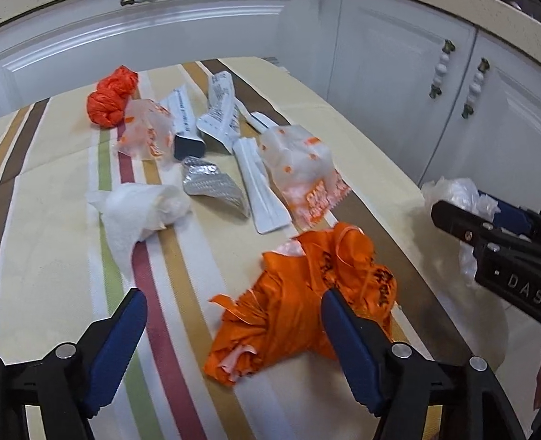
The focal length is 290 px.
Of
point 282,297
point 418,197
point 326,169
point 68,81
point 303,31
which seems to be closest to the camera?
point 282,297

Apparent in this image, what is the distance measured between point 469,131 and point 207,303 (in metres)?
0.534

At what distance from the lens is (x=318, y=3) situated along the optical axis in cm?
57.5

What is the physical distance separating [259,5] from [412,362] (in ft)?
2.234

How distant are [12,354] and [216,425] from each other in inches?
5.19

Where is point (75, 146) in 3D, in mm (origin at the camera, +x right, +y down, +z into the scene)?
(-198, -76, 243)

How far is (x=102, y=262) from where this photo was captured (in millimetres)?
163

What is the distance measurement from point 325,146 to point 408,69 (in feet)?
1.485

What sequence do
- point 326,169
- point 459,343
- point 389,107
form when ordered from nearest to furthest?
point 459,343 → point 326,169 → point 389,107

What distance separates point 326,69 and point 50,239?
738 millimetres

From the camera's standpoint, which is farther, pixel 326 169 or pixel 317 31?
pixel 317 31

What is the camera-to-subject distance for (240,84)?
35.0 cm

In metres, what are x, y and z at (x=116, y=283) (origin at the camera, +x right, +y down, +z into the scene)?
(-0.093, 0.039, 0.155)

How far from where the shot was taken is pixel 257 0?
19.77 inches

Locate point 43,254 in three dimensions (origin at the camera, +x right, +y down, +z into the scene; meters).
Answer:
(-0.160, 0.025, 0.159)

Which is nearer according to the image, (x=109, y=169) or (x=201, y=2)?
(x=109, y=169)

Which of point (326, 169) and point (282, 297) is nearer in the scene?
point (282, 297)

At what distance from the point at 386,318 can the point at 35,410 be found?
195 millimetres

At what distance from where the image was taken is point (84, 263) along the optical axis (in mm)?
160

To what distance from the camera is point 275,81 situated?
0.366m

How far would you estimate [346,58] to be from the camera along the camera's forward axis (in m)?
0.615

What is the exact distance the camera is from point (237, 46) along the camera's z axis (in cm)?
56.7

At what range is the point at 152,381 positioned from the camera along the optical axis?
12.1 centimetres
